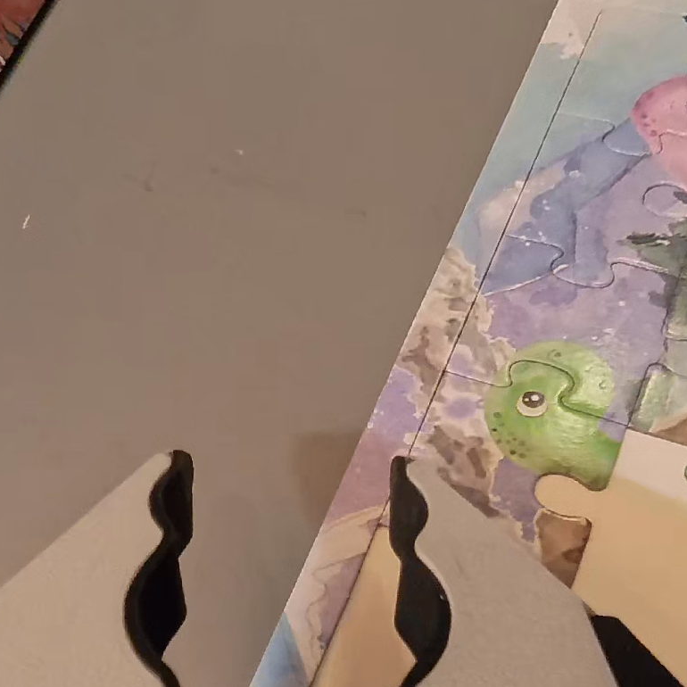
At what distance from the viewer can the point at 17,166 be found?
0.826 ft

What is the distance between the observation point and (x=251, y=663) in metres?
0.155

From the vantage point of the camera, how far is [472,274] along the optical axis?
212mm

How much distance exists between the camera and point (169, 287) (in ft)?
0.719

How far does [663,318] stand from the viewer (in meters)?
0.199

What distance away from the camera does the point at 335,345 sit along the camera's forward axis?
0.203 meters

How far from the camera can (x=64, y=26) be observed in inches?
11.26

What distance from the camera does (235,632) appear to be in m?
0.160
